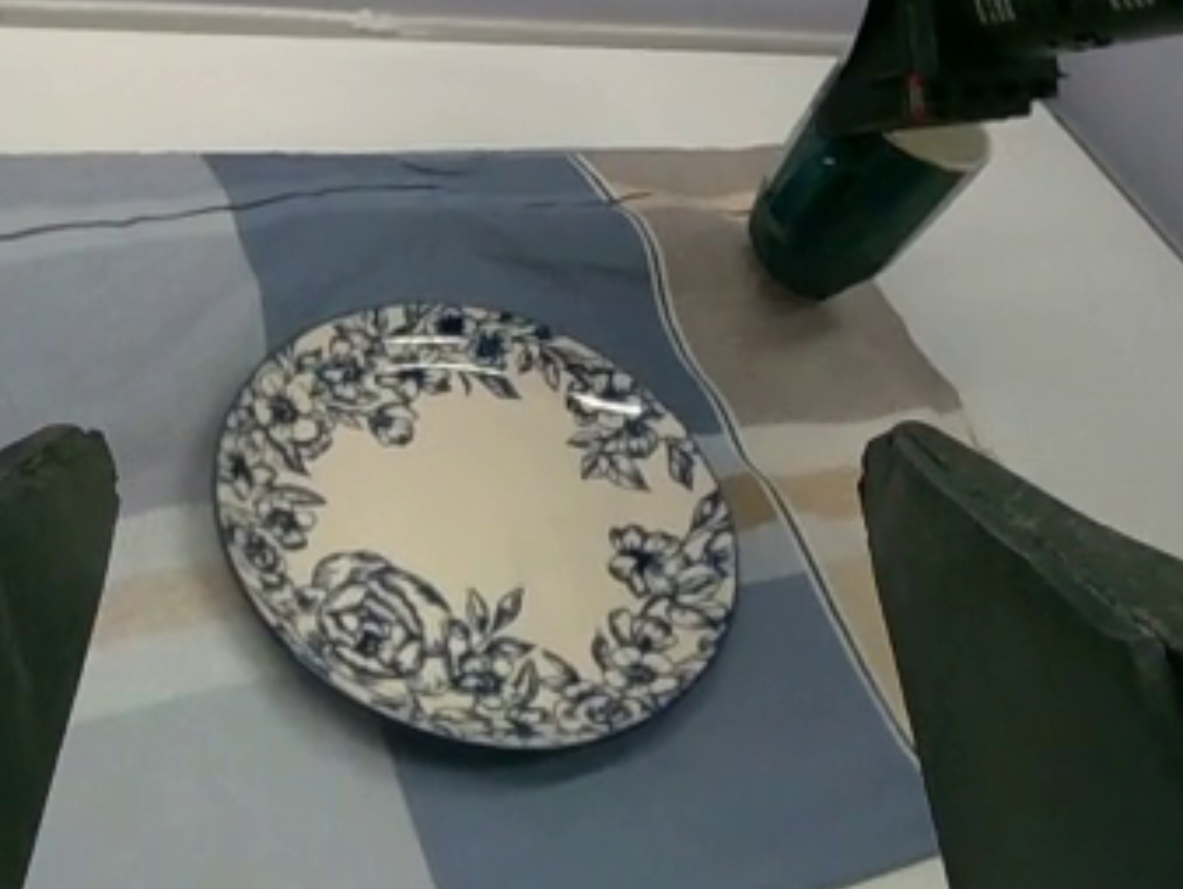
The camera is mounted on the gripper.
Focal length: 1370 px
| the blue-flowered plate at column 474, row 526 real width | 21.2 centimetres. |
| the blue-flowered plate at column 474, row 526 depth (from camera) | 55.3 centimetres. |
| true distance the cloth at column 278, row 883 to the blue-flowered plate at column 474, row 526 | 16.2 centimetres. |
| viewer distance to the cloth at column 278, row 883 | 43.4 centimetres. |
